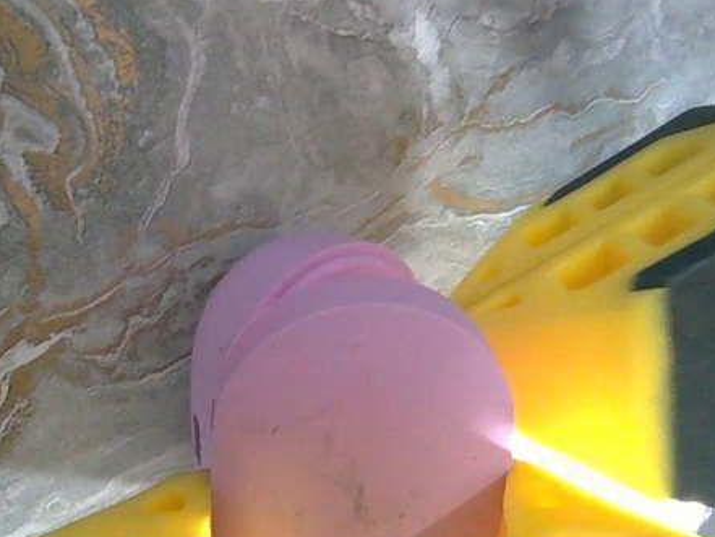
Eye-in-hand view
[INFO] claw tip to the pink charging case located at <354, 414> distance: 2.4 cm
